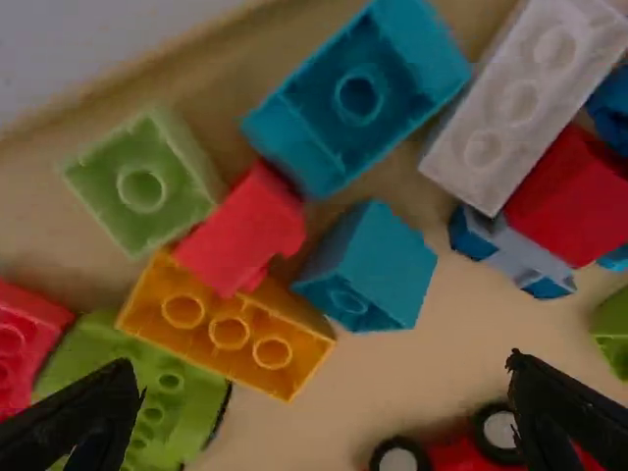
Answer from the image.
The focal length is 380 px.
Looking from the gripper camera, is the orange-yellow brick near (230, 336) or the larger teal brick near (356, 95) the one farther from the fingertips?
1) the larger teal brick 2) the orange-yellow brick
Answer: 1
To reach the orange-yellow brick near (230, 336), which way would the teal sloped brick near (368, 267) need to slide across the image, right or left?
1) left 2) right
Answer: 1
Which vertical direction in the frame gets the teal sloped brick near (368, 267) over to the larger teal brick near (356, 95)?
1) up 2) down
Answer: 1
